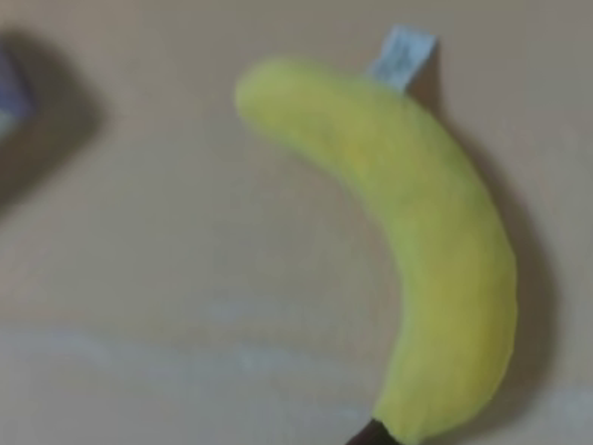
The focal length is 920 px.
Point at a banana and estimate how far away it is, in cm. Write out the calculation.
Pixel: (416, 256)
Opposite edges: (345, 76), (449, 430)
Size in the image = √((449 - 345)² + (430 - 76)²) = 369 px
Actual size ≈ 14.4 cm
Distance from the camera = focal length × actual size / size in the image = 920 × 14.4 / 369 = 35.9 cm
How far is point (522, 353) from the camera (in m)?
0.38
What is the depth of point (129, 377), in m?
0.40
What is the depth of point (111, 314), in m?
0.40
